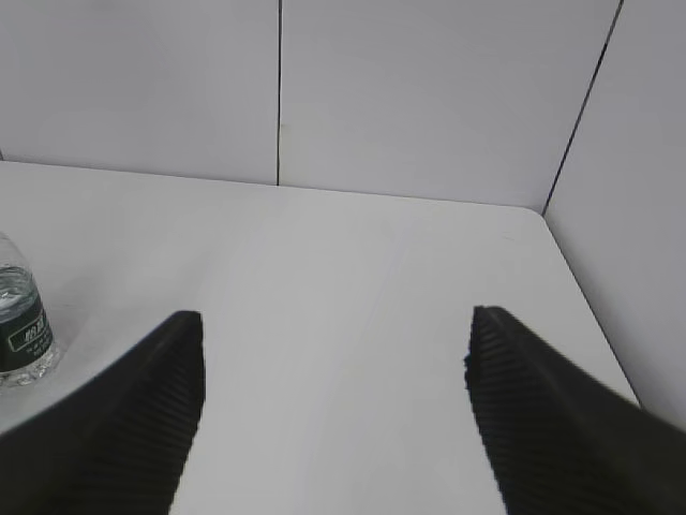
Would the gripper still be short of the bottle at (x=21, y=321) after advancing 48 centimetres in the direction it points? (yes/no)
=> No
Which way, and how far, should the hand shift sideways to be centered on the bottle at (x=21, y=321)?
=> Looks like 24.6 centimetres left.
